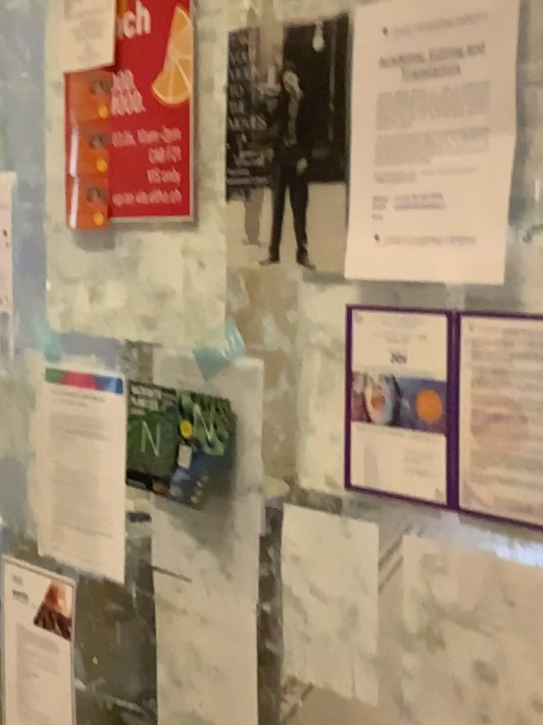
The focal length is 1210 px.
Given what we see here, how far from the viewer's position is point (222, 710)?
160cm

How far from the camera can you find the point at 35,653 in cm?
189

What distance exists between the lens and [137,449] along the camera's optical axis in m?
1.65

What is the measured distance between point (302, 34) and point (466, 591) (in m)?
0.64

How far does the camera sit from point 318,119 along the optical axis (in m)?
1.37

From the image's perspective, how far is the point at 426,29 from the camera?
1248 mm

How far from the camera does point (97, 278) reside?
1744 millimetres

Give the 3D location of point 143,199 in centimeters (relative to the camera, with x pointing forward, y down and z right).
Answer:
(163, -22, -17)

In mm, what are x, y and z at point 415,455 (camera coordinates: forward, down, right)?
(1309, 98, 153)

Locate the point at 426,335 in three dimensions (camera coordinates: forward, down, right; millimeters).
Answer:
(1274, -28, 161)

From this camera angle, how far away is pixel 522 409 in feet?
3.94

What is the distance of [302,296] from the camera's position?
4.62 feet

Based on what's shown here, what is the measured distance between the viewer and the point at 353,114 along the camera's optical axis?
1328 millimetres
